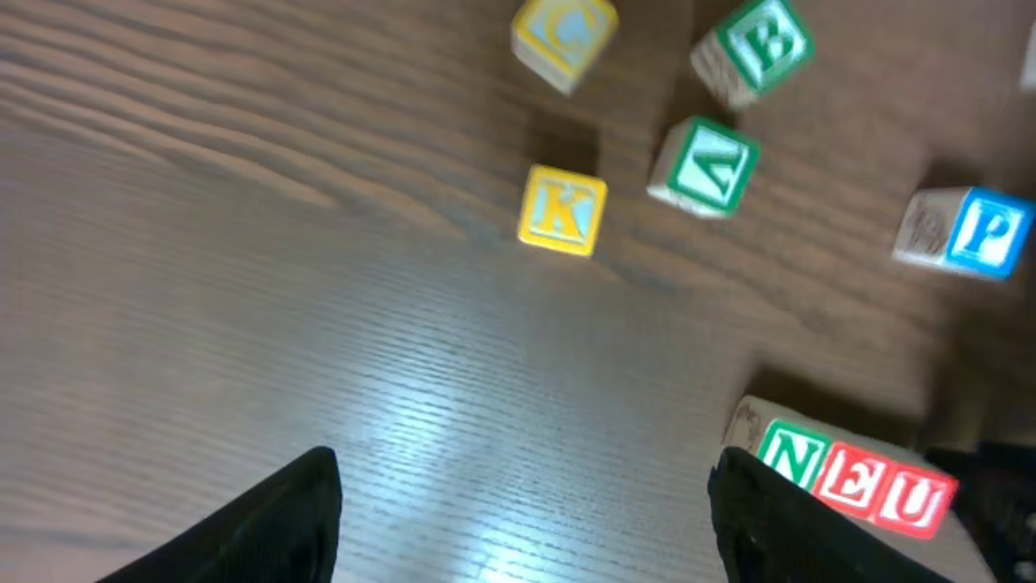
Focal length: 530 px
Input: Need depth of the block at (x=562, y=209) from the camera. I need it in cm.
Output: 20.8 cm
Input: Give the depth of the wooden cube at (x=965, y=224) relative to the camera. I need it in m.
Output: 0.212 m
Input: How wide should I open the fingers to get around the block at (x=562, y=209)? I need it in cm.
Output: 3.1 cm
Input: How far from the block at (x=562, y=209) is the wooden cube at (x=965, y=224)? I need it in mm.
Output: 165 mm
